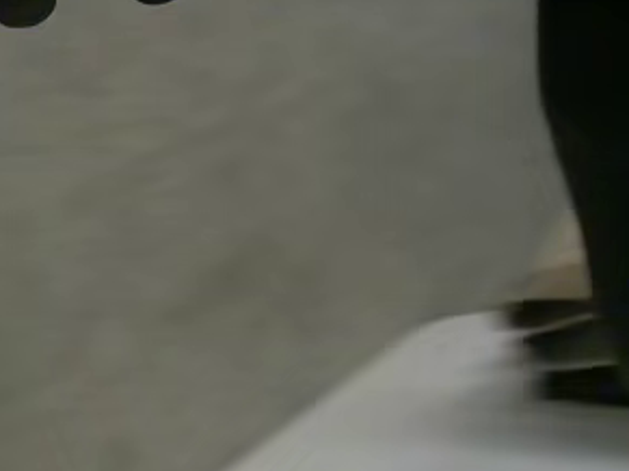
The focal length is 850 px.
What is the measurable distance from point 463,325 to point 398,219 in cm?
14.1

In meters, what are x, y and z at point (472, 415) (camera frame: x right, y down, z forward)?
(0.128, 0.150, 0.717)

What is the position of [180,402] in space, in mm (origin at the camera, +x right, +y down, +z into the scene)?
(-123, 154, 762)

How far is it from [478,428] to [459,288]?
0.39 m

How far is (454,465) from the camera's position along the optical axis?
2.106 feet

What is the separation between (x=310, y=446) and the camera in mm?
778

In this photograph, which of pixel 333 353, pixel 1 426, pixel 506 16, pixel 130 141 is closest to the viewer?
pixel 1 426

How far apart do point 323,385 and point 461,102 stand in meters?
0.42

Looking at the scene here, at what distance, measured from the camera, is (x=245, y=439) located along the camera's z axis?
808 mm

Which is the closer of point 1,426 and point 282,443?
point 1,426

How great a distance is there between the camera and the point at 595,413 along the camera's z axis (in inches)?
25.56

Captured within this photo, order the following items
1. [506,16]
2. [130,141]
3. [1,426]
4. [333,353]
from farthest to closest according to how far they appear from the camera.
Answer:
[506,16] → [333,353] → [130,141] → [1,426]

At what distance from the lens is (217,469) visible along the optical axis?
2.561ft

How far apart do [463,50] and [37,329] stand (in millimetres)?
683

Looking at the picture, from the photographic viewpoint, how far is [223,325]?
2.653 ft

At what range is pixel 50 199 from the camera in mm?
701

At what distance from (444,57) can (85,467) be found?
67.8cm

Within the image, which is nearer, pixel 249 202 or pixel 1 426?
pixel 1 426

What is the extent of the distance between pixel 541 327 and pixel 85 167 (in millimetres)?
393

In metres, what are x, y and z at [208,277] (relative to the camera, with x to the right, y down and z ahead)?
(-0.101, 0.041, 0.804)

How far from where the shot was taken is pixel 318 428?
2.674 feet

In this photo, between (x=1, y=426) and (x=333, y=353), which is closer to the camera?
(x=1, y=426)

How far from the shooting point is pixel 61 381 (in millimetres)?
682
